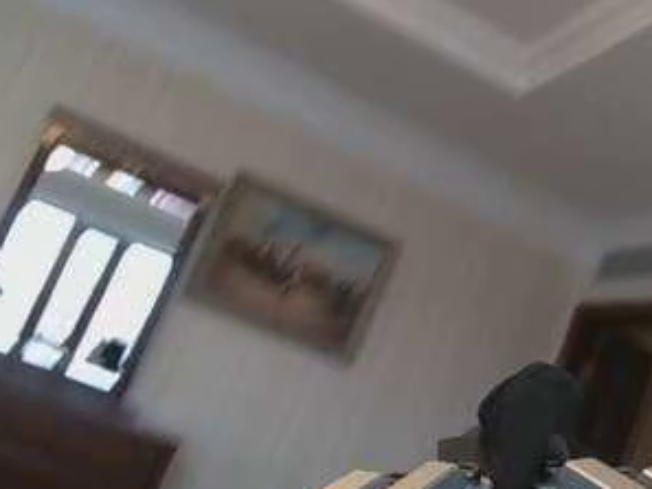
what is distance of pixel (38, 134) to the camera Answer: roughly 11.8 ft
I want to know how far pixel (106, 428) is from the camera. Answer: roughly 10.3 ft
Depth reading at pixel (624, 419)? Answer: roughly 11.5 ft
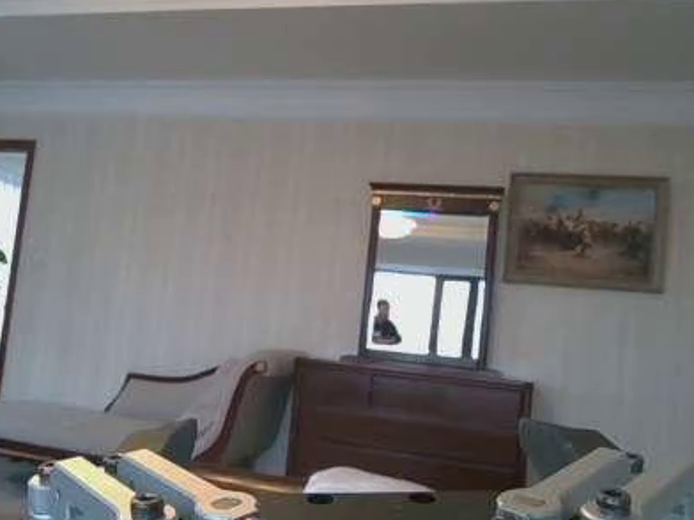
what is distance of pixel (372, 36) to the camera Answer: roughly 11.1 ft
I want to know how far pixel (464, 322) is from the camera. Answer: roughly 12.3 ft
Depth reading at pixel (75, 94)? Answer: roughly 14.7 ft
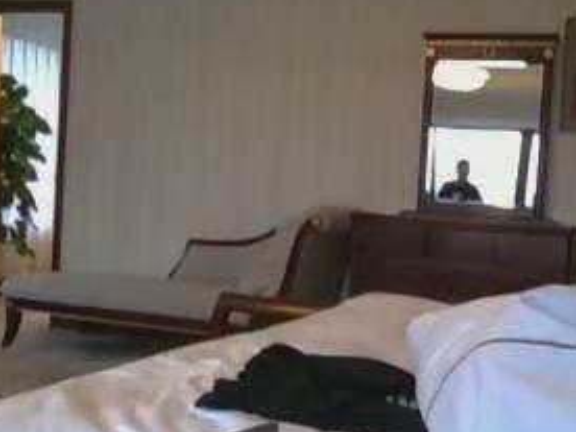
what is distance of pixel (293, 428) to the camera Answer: roughly 3.4 ft
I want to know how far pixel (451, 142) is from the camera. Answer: roughly 14.5 ft
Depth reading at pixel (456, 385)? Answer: roughly 2.7 ft
